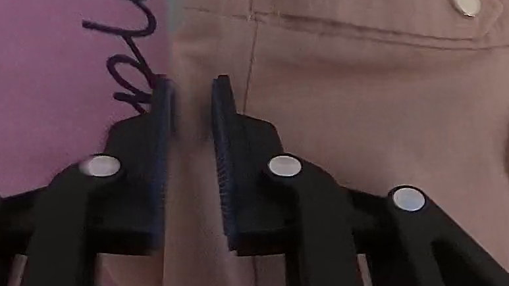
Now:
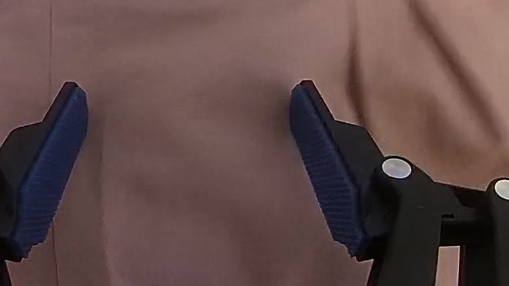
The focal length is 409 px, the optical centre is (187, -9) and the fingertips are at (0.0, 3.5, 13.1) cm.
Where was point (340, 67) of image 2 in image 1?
[503, 132]
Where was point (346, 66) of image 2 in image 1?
out of view
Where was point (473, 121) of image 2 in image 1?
out of view
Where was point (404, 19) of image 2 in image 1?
out of view
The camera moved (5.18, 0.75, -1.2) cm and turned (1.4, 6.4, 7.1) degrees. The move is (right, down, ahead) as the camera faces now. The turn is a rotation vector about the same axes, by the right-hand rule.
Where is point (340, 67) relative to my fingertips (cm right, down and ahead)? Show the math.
Match in image 1: (503, 132)
Lens distortion: too large to triangulate
Depth ≈ 14.0 cm
Right of the camera ≈ 5.6 cm
Down from the camera ≈ 2.8 cm
Offset = (right, down, depth) - fingertips = (5.6, 2.8, 14.0) - (0.0, 3.5, 13.1) = (5.6, -0.7, 0.9) cm
If I closed now, would that point be between the fingertips? no
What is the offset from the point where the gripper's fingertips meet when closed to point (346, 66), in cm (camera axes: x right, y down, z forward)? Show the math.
Match in image 1: out of view, so can't triangulate
Depth ≈ 14.0 cm
Right of the camera ≈ 5.8 cm
Down from the camera ≈ 2.7 cm
Offset = (right, down, depth) - fingertips = (5.8, 2.7, 14.0) - (0.0, 3.5, 13.1) = (5.8, -0.8, 0.9) cm
If I closed now, would that point be between the fingertips? no
